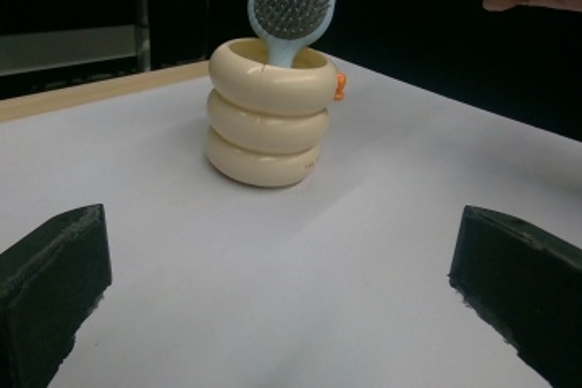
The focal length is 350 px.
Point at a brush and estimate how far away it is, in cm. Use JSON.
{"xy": [290, 21], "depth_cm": 27.2}
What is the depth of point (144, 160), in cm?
30.8
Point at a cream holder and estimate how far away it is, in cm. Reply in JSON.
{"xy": [269, 101], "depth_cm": 24.7}
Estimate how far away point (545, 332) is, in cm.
6.6
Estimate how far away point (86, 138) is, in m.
0.323
